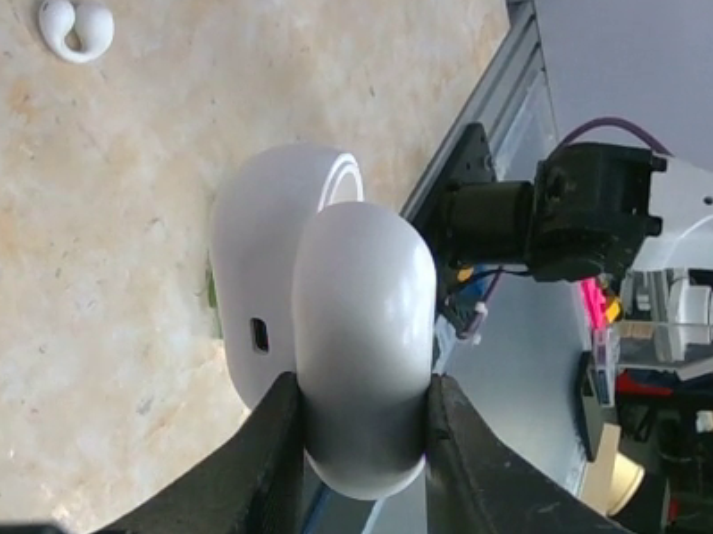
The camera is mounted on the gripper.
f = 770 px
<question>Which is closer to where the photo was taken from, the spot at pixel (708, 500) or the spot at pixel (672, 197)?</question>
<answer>The spot at pixel (672, 197), by the look of it.</answer>
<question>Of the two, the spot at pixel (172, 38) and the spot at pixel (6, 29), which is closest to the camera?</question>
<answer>Should be the spot at pixel (6, 29).</answer>
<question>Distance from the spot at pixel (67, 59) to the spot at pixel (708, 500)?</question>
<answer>Straight line: 5886 mm.</answer>
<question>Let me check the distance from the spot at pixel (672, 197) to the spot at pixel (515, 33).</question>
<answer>The distance is about 318 mm.</answer>
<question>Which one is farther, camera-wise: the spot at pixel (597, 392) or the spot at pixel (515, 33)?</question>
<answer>the spot at pixel (597, 392)</answer>
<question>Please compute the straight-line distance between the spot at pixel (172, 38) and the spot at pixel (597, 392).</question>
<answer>That's roughly 829 mm.</answer>
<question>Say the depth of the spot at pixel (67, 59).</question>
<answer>The depth is 293 mm.</answer>
